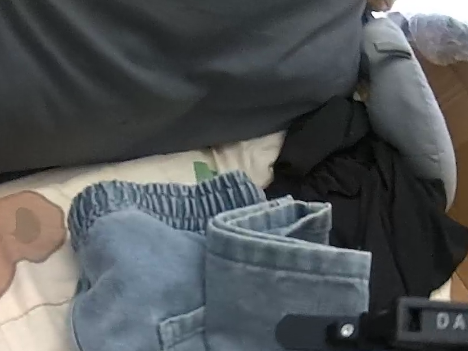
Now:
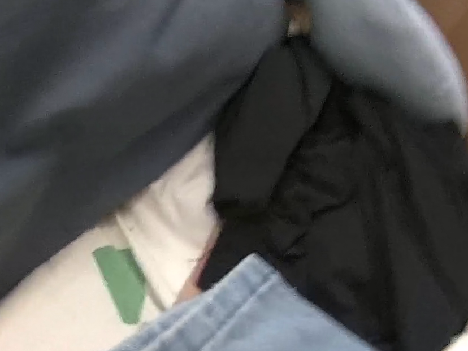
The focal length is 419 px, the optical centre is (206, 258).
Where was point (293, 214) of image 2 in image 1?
[318, 186]
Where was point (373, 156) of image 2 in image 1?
[377, 181]
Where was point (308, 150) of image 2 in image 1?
[339, 158]
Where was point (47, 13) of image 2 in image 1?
[241, 21]
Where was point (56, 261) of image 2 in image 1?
[171, 157]
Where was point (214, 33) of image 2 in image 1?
[310, 71]
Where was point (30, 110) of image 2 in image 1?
[209, 63]
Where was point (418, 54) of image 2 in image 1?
[427, 130]
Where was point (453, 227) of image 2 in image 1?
[415, 239]
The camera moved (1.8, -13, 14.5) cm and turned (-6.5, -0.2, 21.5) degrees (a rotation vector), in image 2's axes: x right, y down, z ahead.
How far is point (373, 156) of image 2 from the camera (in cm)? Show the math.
Match in image 1: (377, 181)
Lens distortion: too large to triangulate
Depth ≈ 29.2 cm
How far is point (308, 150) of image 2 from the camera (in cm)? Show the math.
Match in image 1: (339, 158)
Lens distortion: too large to triangulate
Depth ≈ 27.3 cm
